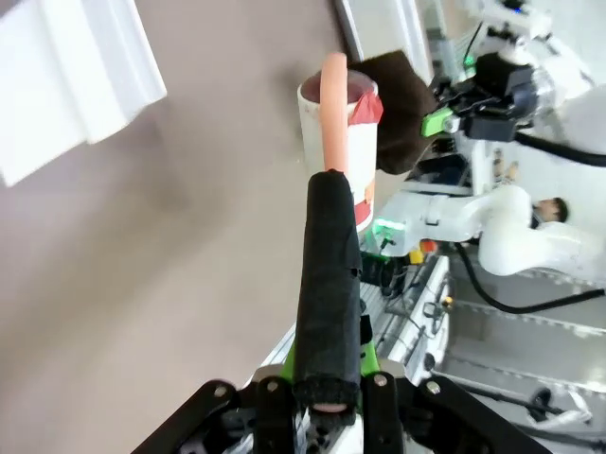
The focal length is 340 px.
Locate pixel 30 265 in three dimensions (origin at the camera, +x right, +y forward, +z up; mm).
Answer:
(-201, 196, -24)

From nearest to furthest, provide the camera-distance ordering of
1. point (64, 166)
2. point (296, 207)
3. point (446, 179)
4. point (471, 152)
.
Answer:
point (64, 166)
point (296, 207)
point (471, 152)
point (446, 179)

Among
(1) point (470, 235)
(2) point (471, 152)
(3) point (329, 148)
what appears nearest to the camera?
(3) point (329, 148)

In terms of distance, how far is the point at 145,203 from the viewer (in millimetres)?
270

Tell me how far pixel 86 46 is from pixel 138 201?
5.95 inches

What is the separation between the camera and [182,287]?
0.311m

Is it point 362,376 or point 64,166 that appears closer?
point 362,376

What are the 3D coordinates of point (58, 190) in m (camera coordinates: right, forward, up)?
(-0.181, 0.207, 0.031)

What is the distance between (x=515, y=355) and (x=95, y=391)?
3.302 metres

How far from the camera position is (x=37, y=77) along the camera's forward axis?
0.142m

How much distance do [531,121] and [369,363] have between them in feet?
1.383

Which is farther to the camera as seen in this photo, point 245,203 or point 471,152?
point 471,152

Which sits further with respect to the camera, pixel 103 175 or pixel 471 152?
pixel 471 152

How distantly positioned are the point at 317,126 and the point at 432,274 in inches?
42.60

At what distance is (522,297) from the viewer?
2.954 m

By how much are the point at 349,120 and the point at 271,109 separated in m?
0.235

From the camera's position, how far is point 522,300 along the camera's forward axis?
2.921 m

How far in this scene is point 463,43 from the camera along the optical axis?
1.694m

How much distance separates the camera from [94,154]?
226 mm

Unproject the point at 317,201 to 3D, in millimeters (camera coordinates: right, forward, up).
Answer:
(6, 138, 12)

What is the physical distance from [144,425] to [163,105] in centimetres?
31.1

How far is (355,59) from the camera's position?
46.4 centimetres

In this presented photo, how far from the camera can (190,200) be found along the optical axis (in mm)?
306
